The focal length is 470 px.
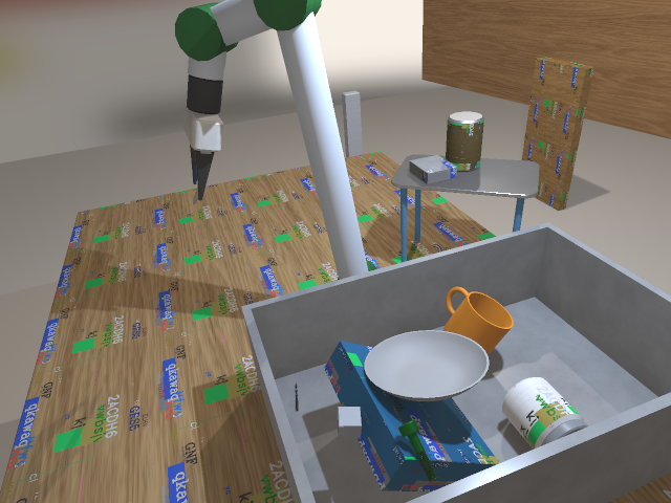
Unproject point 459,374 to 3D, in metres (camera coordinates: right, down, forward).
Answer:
(0.176, 0.174, 0.663)

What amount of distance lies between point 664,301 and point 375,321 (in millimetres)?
446

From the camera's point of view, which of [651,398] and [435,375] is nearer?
[435,375]

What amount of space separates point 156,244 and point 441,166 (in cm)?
80.3

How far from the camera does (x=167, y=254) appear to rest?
4.106ft

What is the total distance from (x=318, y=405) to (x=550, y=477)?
37.6 cm

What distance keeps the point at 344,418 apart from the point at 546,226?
55.5 cm

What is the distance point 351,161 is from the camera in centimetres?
171.5

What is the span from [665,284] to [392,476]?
6.837 ft

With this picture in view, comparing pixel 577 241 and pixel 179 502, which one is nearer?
pixel 179 502

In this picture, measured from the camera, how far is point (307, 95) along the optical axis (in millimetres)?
706

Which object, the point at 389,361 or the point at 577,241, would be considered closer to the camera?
the point at 389,361

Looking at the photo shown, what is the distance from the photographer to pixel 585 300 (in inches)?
33.23

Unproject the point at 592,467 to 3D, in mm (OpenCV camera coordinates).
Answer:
(300, 252, 546)

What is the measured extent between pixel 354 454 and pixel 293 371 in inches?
7.81

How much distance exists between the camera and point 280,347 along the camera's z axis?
2.648 feet

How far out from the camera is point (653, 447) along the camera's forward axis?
0.58 metres

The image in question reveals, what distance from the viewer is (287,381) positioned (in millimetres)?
832

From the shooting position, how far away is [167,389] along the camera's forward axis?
0.84 metres

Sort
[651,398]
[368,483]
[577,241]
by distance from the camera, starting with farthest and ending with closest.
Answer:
[577,241], [651,398], [368,483]

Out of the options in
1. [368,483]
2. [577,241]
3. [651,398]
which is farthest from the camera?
[577,241]

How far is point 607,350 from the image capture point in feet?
2.70

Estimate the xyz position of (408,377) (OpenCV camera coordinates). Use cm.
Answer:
(10.5, 18.1, 67.3)
